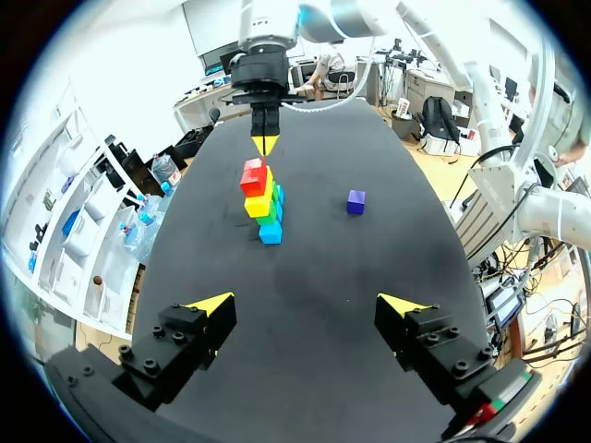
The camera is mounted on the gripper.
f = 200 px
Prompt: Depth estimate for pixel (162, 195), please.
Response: The camera is 58.1 in from pixel (162, 195).

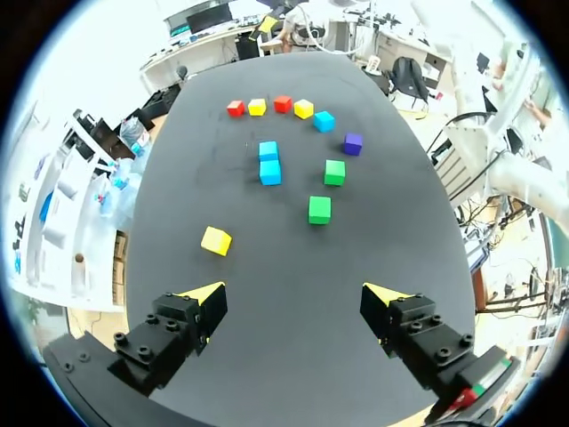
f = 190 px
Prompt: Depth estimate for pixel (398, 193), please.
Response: The camera is 11.7 in from pixel (398, 193).

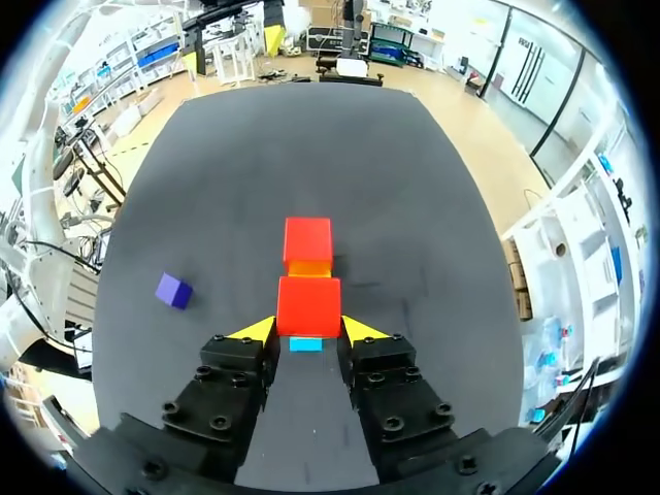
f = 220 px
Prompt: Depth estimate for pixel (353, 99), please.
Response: The camera is 17.2 in from pixel (353, 99).

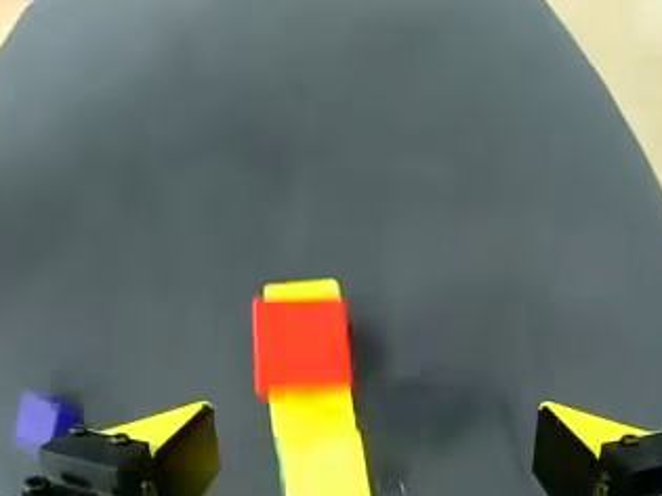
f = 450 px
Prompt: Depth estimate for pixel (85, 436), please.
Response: The camera is 2.8 in from pixel (85, 436).

